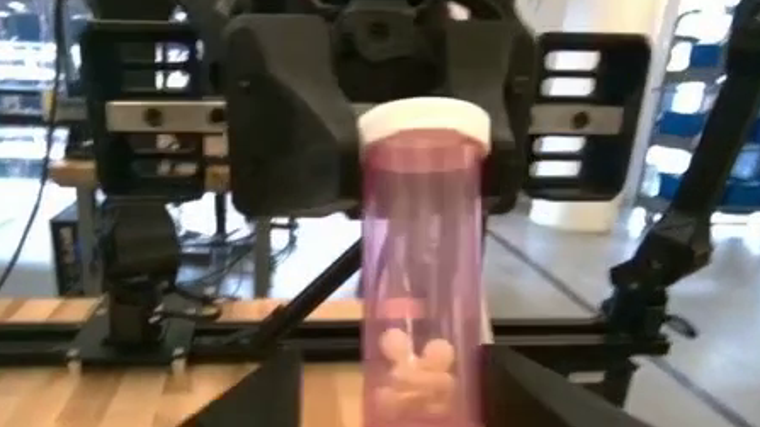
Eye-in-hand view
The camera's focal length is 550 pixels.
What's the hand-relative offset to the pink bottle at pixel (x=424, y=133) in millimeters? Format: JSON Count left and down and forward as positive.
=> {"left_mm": -6, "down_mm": -45, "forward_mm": 8}
